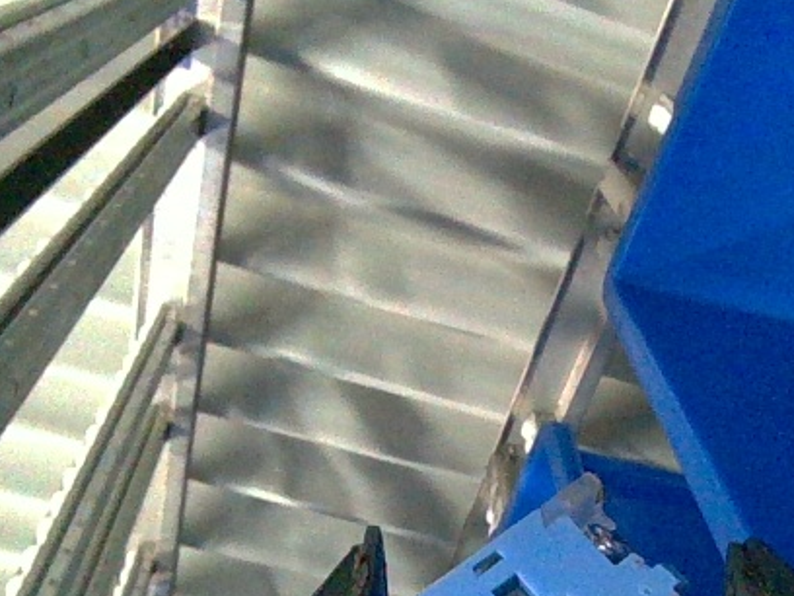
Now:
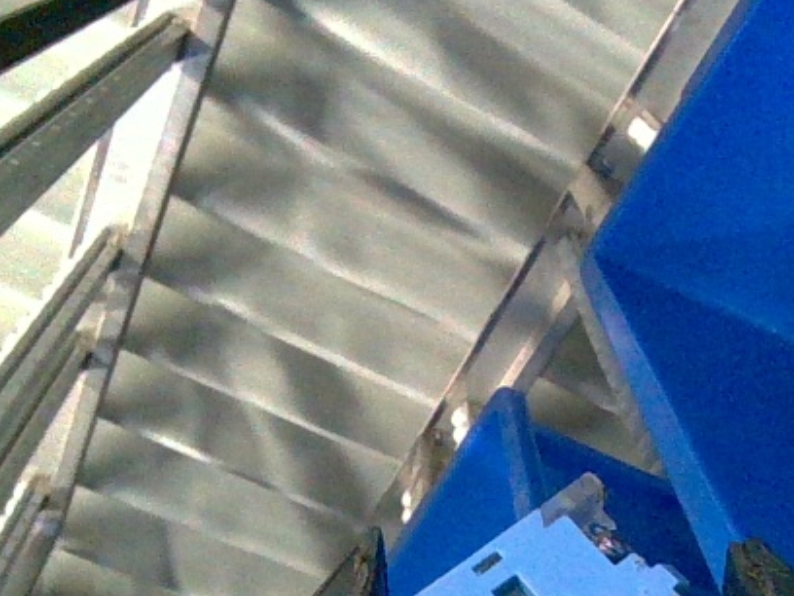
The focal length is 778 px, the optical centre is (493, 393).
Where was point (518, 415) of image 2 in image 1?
[566, 447]
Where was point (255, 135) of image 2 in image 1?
[287, 190]
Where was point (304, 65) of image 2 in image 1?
[320, 114]
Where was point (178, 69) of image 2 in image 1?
[202, 144]
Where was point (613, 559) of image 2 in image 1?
on the gripper
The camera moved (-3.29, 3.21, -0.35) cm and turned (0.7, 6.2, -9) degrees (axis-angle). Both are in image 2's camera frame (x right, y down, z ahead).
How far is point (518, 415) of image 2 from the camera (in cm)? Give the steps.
In image 1: (566, 447)
Lens distortion: small
With the camera's turn undone = (566, 447) rotated by (-0.7, -6.2, 9) degrees = (472, 460)
Shift in x = 472 - 518 = -46 px
Pixels from centre = 472 - 493 = -21 px
Depth = (focal length × move right - pixels from centre × move ahead) / shift = (778 × (-3.29) - (-21) × (-0.35)) / (-46) = (-2559.62 - 7.35) / (-46) = -2566.97 / (-46) = 55.8 cm
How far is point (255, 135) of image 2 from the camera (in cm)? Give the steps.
In image 1: (287, 190)
Lens distortion: small
With the camera's turn undone = (287, 190) rotated by (-0.7, -6.2, 9) degrees = (230, 156)
Shift in x = 230 - 255 = -25 px
Pixels from centre = 230 - 493 = -263 px
Depth = (focal length × move right - pixels from centre × move ahead) / shift = (778 × (-3.29) - (-263) × (-0.35)) / (-25) = (-2559.62 - 92.05) / (-25) = -2651.67 / (-25) = 106.1 cm
